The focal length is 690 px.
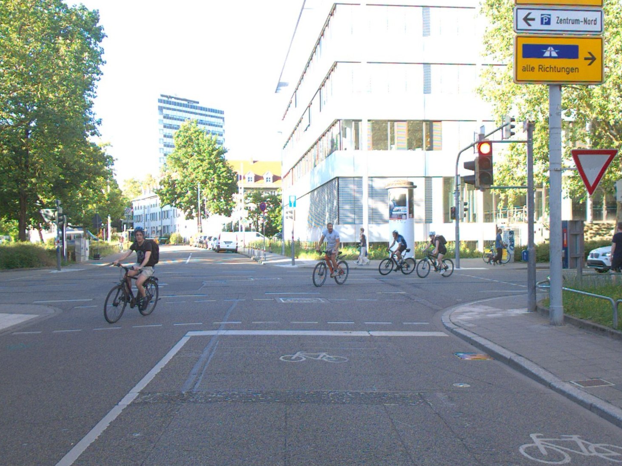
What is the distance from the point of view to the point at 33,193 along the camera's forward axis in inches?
1817

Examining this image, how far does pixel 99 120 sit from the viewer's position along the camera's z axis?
44.4 metres

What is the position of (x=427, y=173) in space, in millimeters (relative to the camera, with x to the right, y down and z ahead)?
(8046, -3928, 47734)

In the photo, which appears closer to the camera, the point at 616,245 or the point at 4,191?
the point at 616,245

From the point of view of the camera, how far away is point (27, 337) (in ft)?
38.9

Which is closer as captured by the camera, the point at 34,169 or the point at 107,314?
the point at 107,314

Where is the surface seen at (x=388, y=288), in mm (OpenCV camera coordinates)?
(2238, 1524, 19910)

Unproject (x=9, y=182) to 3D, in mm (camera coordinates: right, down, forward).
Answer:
(-20706, -3300, 47636)

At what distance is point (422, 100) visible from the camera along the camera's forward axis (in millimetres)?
47742

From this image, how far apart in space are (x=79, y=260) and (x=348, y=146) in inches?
758

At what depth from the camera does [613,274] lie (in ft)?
51.6

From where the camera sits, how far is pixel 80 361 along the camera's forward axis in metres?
9.01

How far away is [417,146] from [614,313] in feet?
140

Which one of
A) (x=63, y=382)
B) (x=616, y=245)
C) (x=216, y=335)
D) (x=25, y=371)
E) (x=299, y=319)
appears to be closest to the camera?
(x=63, y=382)

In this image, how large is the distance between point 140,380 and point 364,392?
253cm

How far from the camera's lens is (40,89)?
105 ft

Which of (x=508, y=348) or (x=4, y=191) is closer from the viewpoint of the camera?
(x=508, y=348)

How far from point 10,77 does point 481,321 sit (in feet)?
83.7

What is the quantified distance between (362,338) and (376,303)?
5.22 metres

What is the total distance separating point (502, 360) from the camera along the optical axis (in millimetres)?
9129

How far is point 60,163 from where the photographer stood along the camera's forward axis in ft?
126

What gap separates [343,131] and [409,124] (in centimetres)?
551

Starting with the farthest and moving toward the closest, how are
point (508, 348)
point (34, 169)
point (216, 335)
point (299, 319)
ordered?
point (34, 169) → point (299, 319) → point (216, 335) → point (508, 348)
